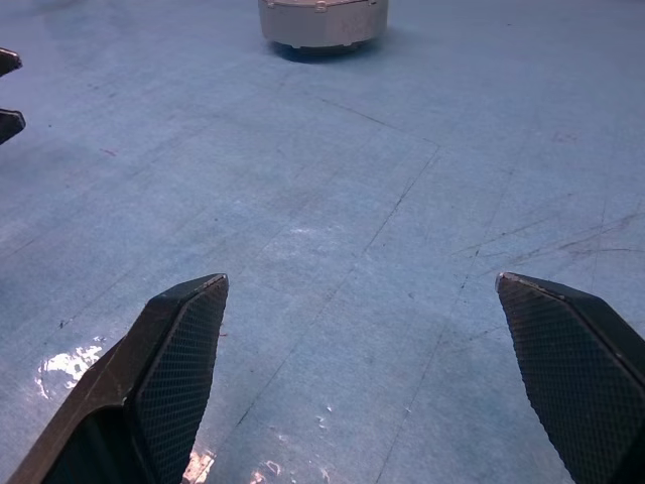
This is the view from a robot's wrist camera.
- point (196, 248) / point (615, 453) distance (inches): 5.5
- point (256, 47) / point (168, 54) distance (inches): 2.7
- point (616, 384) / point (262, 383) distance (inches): 3.4
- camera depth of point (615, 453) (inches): 2.4
